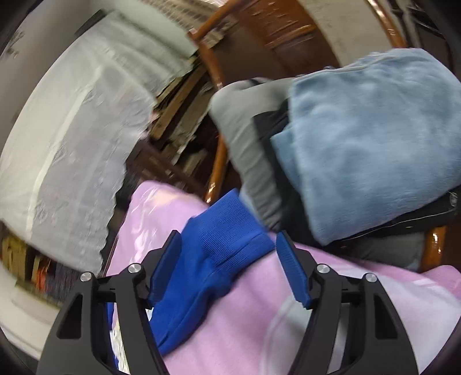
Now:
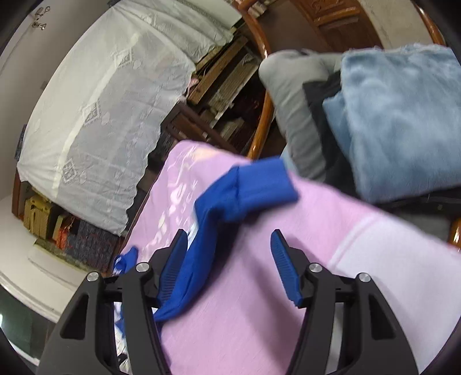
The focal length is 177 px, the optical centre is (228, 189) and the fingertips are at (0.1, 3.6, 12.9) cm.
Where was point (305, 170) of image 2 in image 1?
[262, 207]
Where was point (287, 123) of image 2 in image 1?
[239, 161]
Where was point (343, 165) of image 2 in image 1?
[297, 201]
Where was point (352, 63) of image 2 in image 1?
[301, 89]
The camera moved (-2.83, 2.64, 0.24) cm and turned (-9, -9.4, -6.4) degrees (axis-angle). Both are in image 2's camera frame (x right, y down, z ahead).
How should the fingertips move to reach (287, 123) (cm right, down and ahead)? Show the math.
Match in image 1: (239, 161)
Lens distortion: too large to triangulate
Depth by eye: about 30.0 cm
Right of the camera: about 10.9 cm
Down from the camera: about -12.1 cm
From the fingertips = (right, down, depth) - fingertips = (10.9, -12.1, 30.0) - (0.1, 3.6, 12.9) = (10.8, -15.7, 17.1) cm
Between the fingers? no
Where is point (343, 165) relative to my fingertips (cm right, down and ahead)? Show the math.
Match in image 1: (297, 201)
Lens distortion: too large to triangulate
Depth by eye: about 19.5 cm
Right of the camera: about 15.0 cm
Down from the camera: about -3.1 cm
From the fingertips = (right, down, depth) - fingertips = (15.0, -3.1, 19.5) - (0.1, 3.6, 12.9) = (14.9, -6.7, 6.6) cm
Between the fingers? no
